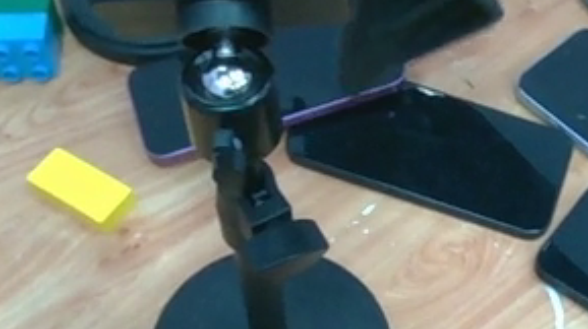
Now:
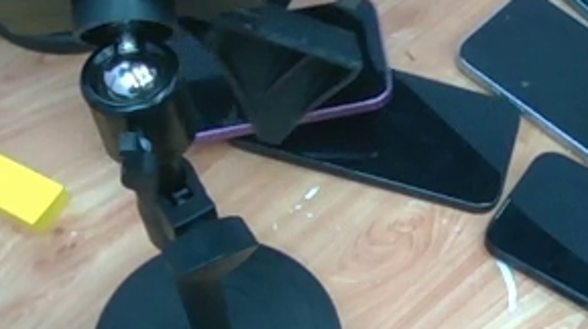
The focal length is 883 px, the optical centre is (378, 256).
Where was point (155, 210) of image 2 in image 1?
[234, 209]
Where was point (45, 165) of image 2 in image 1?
[115, 168]
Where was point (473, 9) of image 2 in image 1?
[533, 42]
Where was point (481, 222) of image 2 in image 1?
[531, 247]
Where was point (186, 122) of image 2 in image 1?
[272, 126]
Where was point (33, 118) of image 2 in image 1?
[105, 123]
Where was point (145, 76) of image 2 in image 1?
[240, 79]
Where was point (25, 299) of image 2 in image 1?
[89, 294]
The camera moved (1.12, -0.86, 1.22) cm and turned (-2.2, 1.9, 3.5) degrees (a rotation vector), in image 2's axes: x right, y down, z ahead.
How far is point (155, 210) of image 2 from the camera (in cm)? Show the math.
Same point in image 1: (234, 209)
Lens distortion: small
Corrected for the turn = (234, 209) rotated by (2.2, -1.9, -3.5) degrees = (200, 184)
Disparity in x = 200 − 155 = 45 px
Pixels from centre = 200 − 378 = -178 px
Depth = (focal length × move right − pixels from centre × move ahead) / disparity = (883 × 1.12 − (-178) × 1.22) / 45 = (988.96 − (-217.16)) / 45 = 1206.12 / 45 = 26.8 cm
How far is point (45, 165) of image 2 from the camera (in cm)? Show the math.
Same point in image 1: (115, 168)
Lens distortion: small
Corrected for the turn = (115, 168) rotated by (2.2, -1.9, -3.5) degrees = (76, 150)
Disparity in x = 76 − 45 = 31 px
Pixels from centre = 76 − 378 = -302 px
Depth = (focal length × move right − pixels from centre × move ahead) / disparity = (883 × 1.12 − (-302) × 1.22) / 31 = (988.96 − (-368.44)) / 31 = 1357.4 / 31 = 43.8 cm
